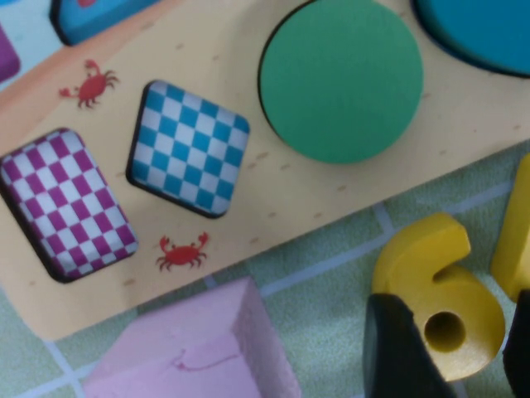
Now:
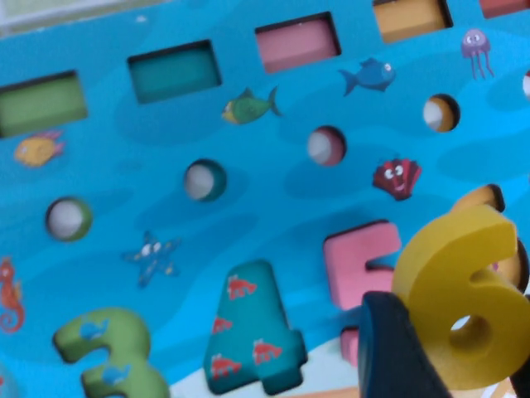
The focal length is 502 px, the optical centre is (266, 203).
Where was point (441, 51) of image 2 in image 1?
out of view
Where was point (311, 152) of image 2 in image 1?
out of view
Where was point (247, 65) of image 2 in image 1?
out of view
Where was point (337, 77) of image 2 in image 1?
out of view
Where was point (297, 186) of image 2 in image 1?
out of view
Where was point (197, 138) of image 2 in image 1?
out of view
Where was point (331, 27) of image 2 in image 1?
out of view
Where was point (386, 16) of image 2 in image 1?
out of view
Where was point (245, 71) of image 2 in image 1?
out of view
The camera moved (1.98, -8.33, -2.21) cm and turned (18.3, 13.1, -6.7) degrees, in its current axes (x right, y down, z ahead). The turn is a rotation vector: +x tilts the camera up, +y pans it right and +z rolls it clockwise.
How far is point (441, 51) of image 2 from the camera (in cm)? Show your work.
Match in image 1: out of view, so can't triangulate
Estimated depth ≈ 16.1 cm
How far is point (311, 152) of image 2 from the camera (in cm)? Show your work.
Match in image 1: out of view, so can't triangulate
Estimated depth ≈ 15.4 cm
